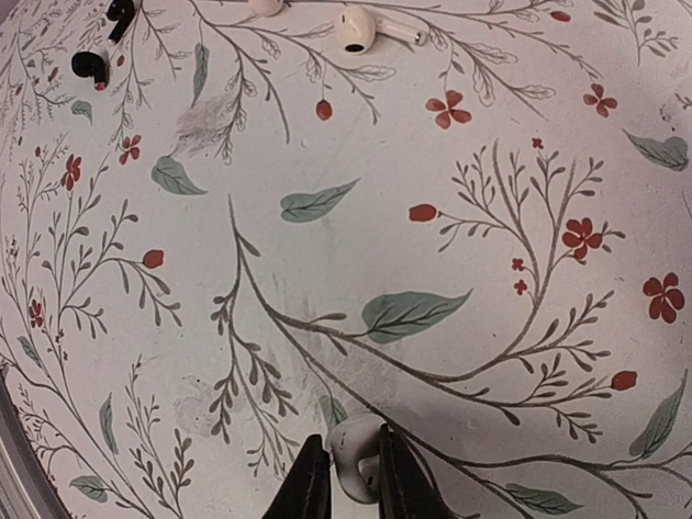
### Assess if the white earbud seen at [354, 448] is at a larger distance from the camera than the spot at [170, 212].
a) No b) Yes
a)

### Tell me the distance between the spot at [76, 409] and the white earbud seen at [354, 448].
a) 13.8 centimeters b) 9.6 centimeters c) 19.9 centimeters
a)

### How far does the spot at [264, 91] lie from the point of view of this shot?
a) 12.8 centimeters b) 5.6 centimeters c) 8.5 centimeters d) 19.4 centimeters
a)

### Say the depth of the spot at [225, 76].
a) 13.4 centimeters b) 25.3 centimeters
a)

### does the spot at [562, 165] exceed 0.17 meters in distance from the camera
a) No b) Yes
a)

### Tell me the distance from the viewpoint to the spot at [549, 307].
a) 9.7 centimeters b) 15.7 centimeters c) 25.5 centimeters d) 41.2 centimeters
a)

